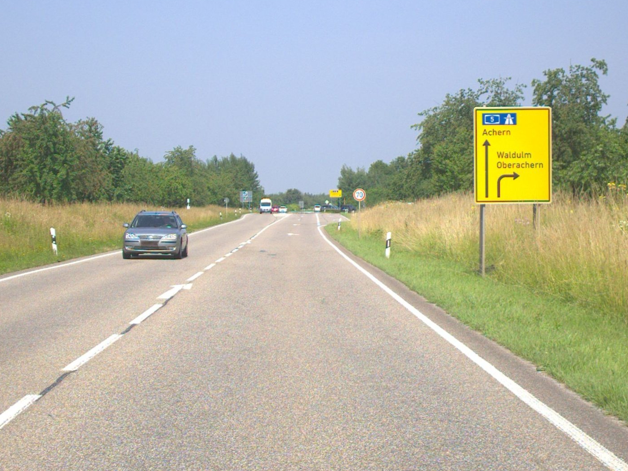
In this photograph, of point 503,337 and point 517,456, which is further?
point 503,337

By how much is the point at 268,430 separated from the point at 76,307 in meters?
13.0

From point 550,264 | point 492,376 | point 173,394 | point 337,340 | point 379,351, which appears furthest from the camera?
point 550,264

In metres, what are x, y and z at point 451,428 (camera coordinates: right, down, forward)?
(0.96, 1.35, 10.83)

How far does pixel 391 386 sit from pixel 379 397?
859mm

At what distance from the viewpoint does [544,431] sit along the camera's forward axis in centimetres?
1079

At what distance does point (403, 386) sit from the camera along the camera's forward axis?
13.4 m

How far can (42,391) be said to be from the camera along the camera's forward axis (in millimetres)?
12681

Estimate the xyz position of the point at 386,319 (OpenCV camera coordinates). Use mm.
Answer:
(1029, 1177, 21782)

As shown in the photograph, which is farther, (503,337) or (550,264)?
(550,264)

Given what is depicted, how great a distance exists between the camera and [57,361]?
15101 mm

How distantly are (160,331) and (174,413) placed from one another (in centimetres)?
728

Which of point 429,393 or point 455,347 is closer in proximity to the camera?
point 429,393

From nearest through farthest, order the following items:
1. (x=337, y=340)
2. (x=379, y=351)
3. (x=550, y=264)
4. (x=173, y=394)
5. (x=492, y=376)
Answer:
(x=173, y=394)
(x=492, y=376)
(x=379, y=351)
(x=337, y=340)
(x=550, y=264)

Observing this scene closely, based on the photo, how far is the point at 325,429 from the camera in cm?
1065

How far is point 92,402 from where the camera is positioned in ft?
39.3

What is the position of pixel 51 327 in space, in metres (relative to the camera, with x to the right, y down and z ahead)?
(-3.26, 1.14, 19.12)

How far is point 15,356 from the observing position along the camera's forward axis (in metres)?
15.6

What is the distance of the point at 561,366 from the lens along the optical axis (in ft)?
47.7

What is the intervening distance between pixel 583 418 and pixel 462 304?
1243cm

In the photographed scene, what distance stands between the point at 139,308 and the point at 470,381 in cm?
1036

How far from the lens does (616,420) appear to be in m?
11.4

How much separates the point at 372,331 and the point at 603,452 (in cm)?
953
